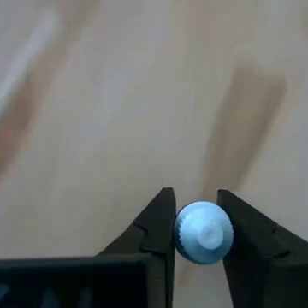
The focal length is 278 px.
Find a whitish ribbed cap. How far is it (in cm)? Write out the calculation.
Position in the image: (203, 231)
Opposite edges: (204, 201), (204, 265)
Apparent span = 265 - 201 = 64 px
True span ~ 1.7 cm
Depth = focal length * true span / apparent span = 278 * 1.7 / 64 = 7.4 cm
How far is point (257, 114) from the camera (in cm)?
14.7
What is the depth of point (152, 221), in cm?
7.6
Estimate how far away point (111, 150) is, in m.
0.13
